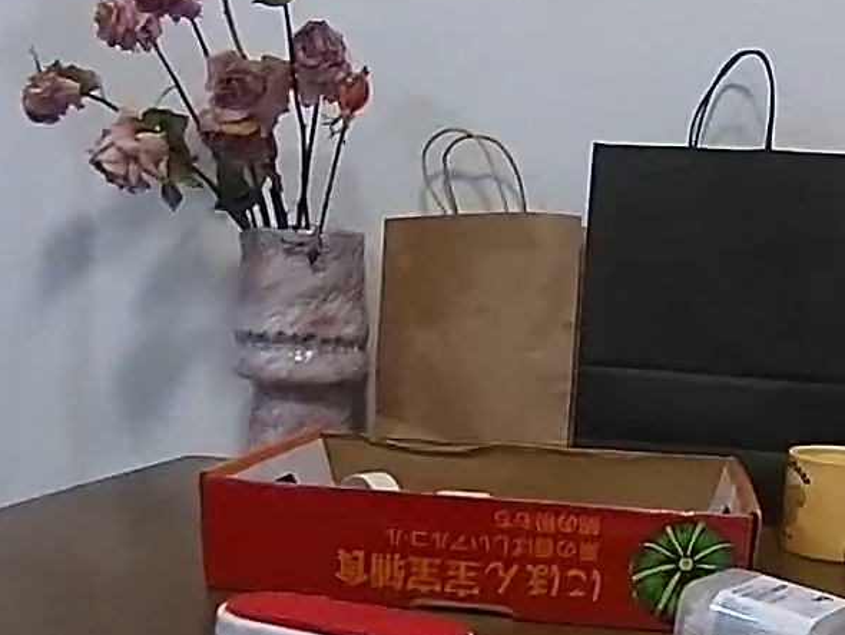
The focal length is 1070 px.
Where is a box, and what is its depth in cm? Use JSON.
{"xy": [530, 532], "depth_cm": 59.7}
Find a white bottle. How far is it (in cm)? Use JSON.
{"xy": [754, 628], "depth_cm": 49.5}
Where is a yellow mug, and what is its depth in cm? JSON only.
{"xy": [841, 493], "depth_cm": 75.9}
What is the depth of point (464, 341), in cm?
101.4
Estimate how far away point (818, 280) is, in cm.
87.5
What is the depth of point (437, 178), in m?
1.07
